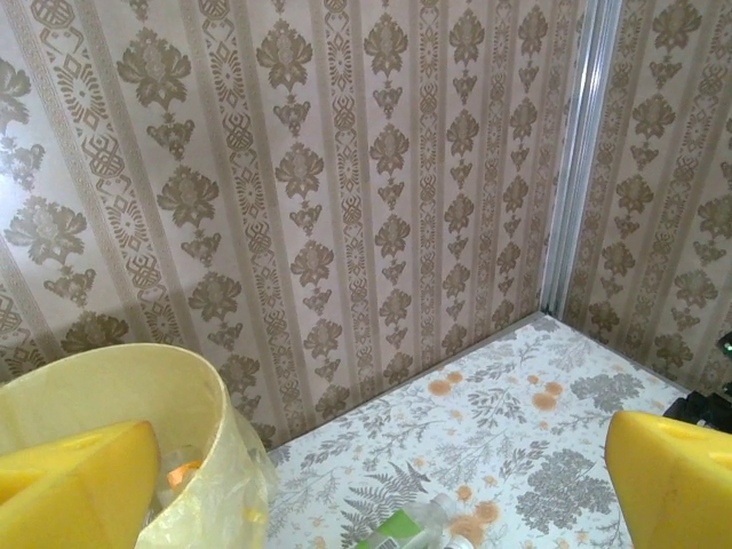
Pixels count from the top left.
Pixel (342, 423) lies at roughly 75.6 centimetres from the camera.
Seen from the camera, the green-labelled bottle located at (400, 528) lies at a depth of 53.6 centimetres.
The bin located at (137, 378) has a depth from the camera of 49.9 centimetres.
